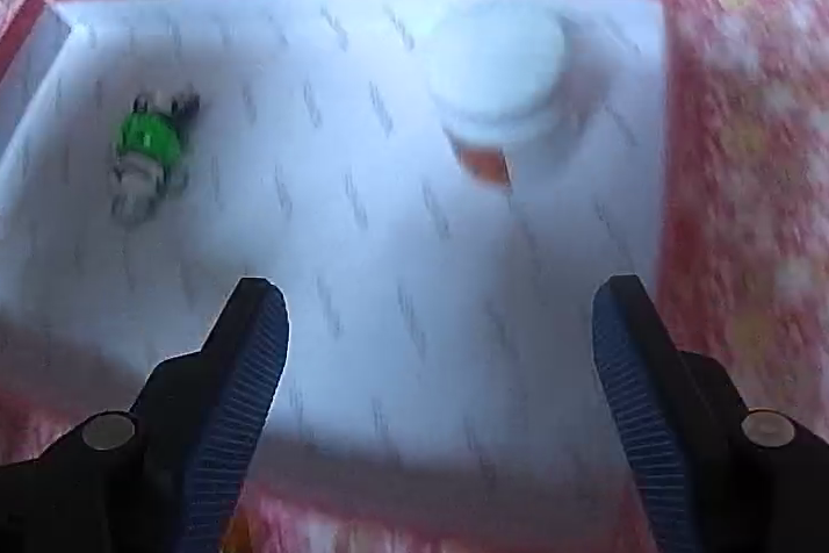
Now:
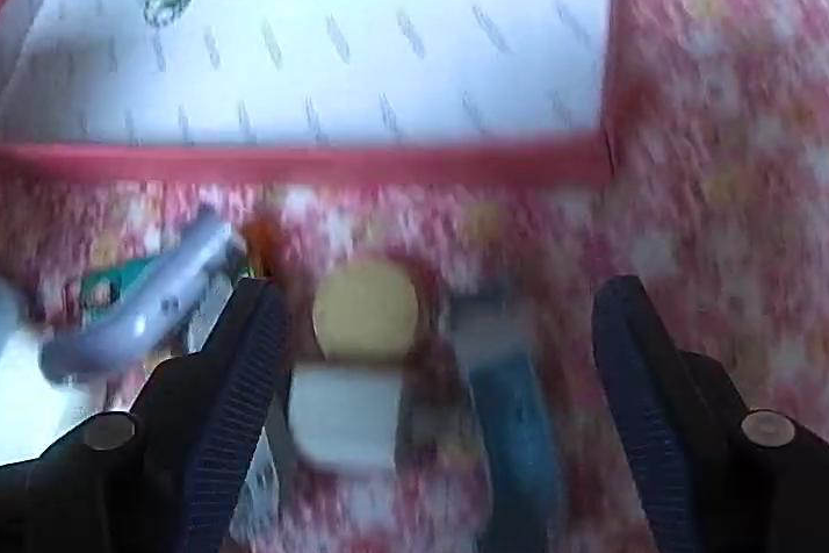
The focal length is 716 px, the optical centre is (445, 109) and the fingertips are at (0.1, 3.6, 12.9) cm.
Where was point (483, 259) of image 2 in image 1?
out of view
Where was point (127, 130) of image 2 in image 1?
[92, 355]
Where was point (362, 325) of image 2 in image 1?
out of view
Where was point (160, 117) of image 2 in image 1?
[128, 352]
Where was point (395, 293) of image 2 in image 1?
out of view
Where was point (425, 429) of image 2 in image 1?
out of view
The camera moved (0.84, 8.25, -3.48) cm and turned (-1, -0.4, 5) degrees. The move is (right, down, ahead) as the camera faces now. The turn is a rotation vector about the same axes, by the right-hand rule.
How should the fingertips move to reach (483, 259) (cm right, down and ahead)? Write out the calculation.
Match in image 1: out of view, so can't triangulate
Depth: about 19.0 cm
Right of the camera = (x - centre x) * depth / focal length = (483 - 445) * 19.0 / 716 = 1.0 cm
Down from the camera = (y - centre y) * depth / focal length = (259 - 109) * 19.0 / 716 = 4.0 cm
Offset = (right, down, depth) - fingertips = (1.0, 4.0, 19.0) - (0.1, 3.6, 12.9) = (0.9, 0.4, 6.1) cm
Between the fingers? no
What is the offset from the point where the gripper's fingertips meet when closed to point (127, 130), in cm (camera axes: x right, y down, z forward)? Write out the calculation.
Match in image 1: (92, 355)
Lens distortion: too large to triangulate
Depth: about 25.2 cm
Right of the camera: about -12.0 cm
Down from the camera: about 0.8 cm
Offset = (right, down, depth) - fingertips = (-12.0, 0.8, 25.2) - (0.1, 3.6, 12.9) = (-12.1, -2.8, 12.3) cm
Between the fingers? no
